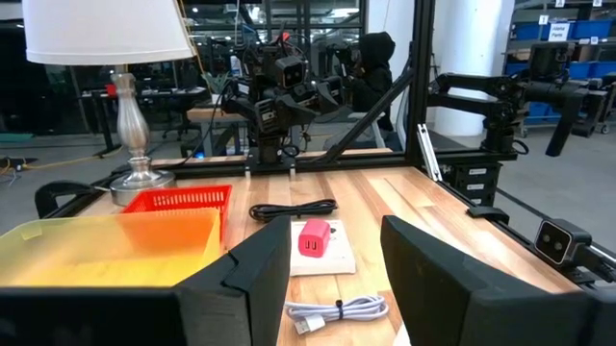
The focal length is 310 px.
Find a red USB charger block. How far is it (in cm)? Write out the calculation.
Location: (315, 232)
Edge pixels: (311, 255), (317, 219)
Size in the image = sqrt((317 - 311)^2 + (255 - 219)^2) = 36 px
Actual size ≈ 4.7 cm
Distance from the camera = focal length * actual size / size in the image = 310 * 4.7 / 36 = 40.5 cm
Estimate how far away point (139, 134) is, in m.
0.613
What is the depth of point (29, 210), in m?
2.611
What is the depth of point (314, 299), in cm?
35.2
